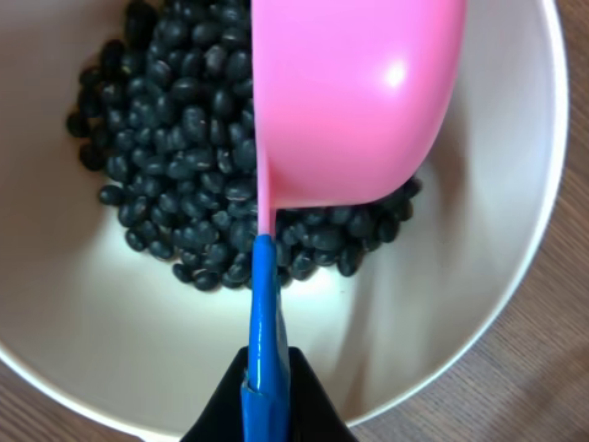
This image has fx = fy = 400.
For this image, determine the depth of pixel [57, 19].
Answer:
125 millimeters
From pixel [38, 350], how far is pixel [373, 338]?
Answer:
101 millimeters
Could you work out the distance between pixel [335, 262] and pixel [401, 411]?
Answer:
117 millimeters
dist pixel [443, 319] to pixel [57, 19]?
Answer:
153 millimeters
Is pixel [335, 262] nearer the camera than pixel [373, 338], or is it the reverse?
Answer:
Pixel [373, 338]
